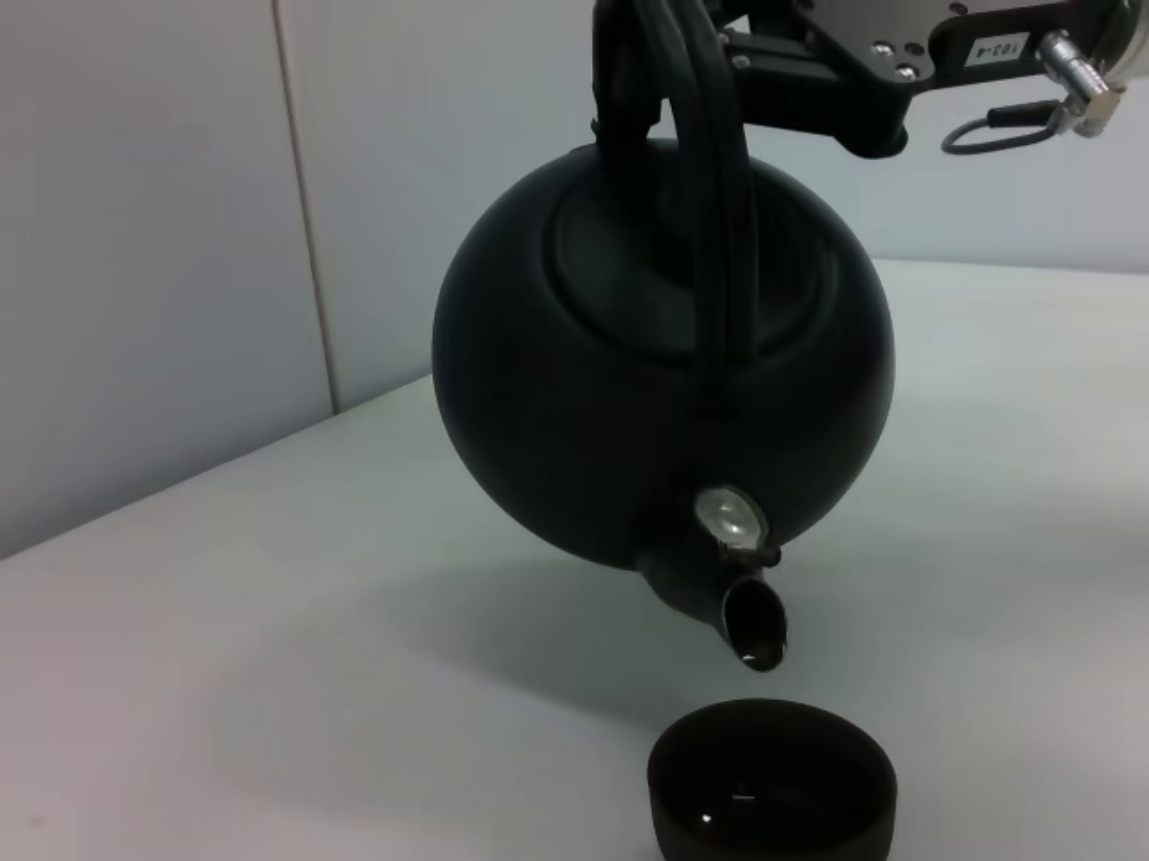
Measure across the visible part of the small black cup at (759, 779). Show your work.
True span ~ 4.9 cm
Opposite edges: (649, 779), (894, 779)
Span in pixels = 894 - 649 = 245 px
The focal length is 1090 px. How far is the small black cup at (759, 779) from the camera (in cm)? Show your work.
Depth = focal length * true span / span in pixels = 1090 * 4.9 / 245 = 21.8 cm
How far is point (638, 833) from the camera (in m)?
0.26
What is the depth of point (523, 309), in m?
0.24
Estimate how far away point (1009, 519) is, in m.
0.39
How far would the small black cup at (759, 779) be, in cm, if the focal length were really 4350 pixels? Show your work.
Depth = focal length * true span / span in pixels = 4350 * 4.9 / 245 = 87.0 cm
